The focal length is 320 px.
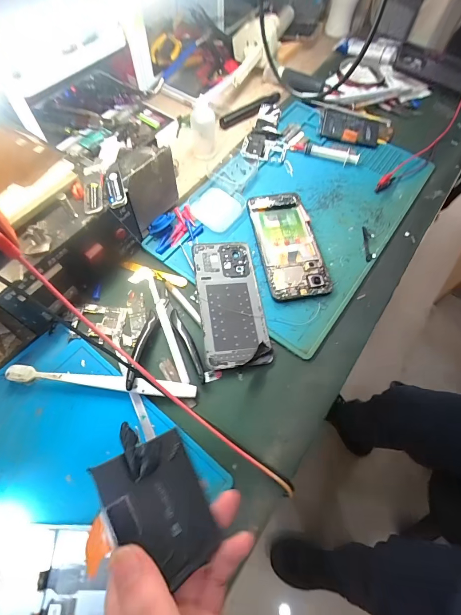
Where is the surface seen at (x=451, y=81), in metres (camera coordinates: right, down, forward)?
(0.379, -0.387, 0.546)

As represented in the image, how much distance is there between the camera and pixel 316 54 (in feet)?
1.97

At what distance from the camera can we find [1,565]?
0.26 metres

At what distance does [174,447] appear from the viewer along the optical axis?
21.9 cm

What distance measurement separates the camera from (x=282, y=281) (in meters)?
0.38

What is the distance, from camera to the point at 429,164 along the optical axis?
467 millimetres

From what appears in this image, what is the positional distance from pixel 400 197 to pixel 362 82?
0.24 meters

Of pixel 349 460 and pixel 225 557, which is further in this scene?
pixel 349 460

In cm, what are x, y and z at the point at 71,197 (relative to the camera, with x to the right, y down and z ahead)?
(-15.9, -11.0, 31.8)

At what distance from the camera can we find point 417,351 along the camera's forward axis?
3.866 feet

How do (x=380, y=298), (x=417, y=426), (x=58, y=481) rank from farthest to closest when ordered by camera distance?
1. (x=417, y=426)
2. (x=380, y=298)
3. (x=58, y=481)

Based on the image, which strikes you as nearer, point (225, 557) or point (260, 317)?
point (225, 557)

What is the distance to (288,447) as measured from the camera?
0.991ft

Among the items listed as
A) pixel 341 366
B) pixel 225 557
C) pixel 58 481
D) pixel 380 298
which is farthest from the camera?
pixel 380 298

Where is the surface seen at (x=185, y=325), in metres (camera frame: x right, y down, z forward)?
(-0.049, 0.020, 0.349)

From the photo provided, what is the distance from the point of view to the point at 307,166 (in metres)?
0.47

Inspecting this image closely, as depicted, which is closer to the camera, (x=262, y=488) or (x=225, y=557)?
(x=225, y=557)

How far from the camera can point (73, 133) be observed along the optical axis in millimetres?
470

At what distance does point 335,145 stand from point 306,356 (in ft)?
1.10

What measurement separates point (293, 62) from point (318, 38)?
0.06m

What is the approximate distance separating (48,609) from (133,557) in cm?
15.8

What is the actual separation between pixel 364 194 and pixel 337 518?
886 millimetres

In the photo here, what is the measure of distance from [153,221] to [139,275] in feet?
0.24
